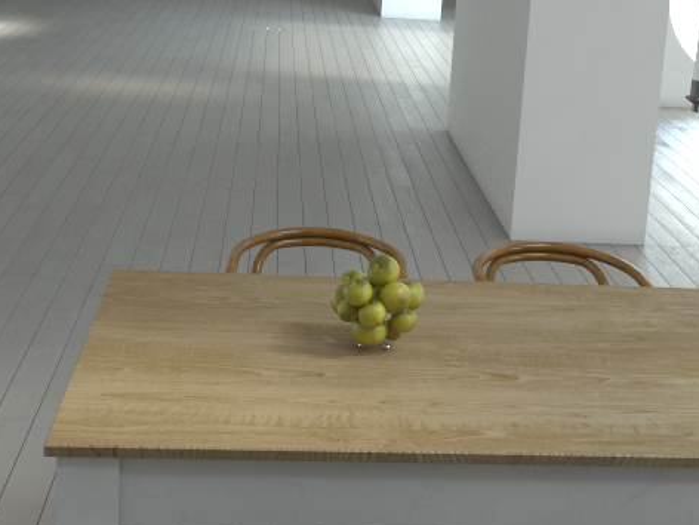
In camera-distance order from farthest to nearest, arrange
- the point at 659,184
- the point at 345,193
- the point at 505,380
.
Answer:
the point at 659,184
the point at 345,193
the point at 505,380

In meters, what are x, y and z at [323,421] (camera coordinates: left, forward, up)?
(0.05, 2.61, -0.31)

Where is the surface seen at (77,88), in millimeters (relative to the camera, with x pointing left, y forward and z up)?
(2041, 9910, 1311)

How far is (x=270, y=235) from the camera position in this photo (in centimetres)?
407

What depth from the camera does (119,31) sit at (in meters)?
12.8

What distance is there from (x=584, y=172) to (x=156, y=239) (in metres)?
2.16

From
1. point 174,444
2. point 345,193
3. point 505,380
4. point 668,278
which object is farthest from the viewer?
point 345,193

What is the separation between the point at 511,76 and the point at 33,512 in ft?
12.4

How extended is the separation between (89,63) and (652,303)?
329 inches

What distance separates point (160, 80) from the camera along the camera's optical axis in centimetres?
1041

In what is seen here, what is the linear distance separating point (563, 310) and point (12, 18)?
11.0m

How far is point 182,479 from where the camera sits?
254 centimetres

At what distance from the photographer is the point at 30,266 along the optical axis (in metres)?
5.91

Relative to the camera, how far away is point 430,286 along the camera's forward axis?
342 centimetres

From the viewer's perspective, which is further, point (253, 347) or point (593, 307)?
point (593, 307)

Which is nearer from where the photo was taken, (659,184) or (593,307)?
(593,307)

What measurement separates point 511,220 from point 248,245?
2.92 meters

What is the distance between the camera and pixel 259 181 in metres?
7.55

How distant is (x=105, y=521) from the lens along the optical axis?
2.54 metres

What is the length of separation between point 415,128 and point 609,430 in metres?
6.72

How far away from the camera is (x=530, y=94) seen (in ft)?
21.2

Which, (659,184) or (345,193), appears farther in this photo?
(659,184)

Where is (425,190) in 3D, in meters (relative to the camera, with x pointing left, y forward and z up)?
(-0.44, 7.57, 0.41)
